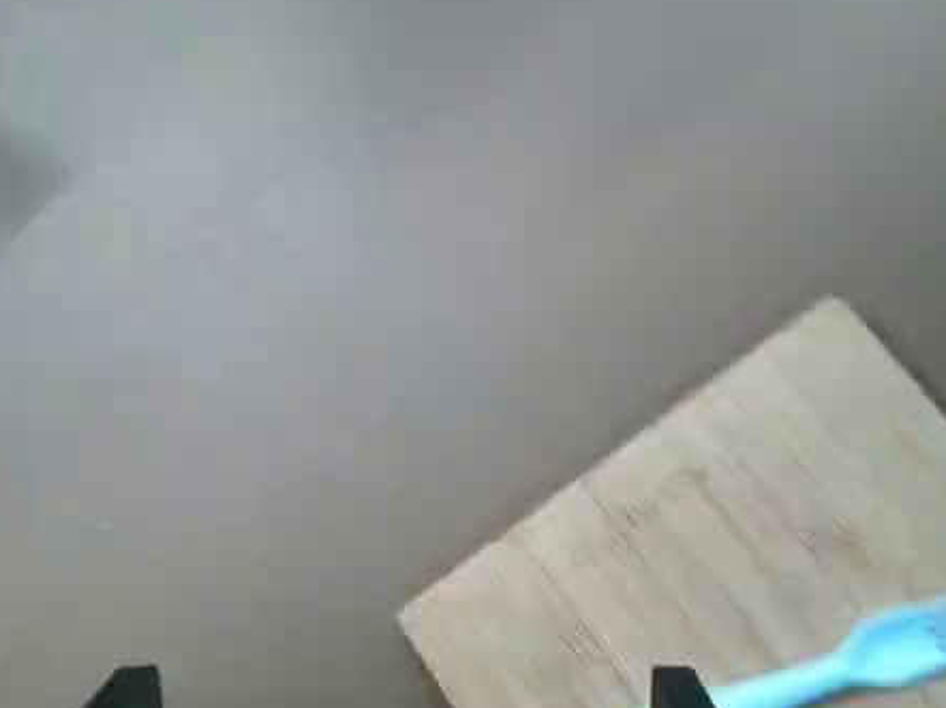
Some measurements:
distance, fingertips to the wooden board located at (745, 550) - 8.9 inches
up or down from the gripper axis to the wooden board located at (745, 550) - down
